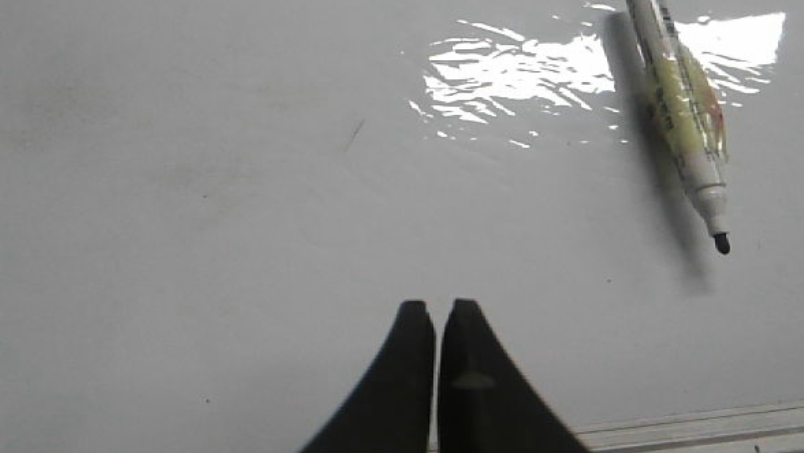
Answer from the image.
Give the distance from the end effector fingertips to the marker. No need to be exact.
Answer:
That's about 0.19 metres.
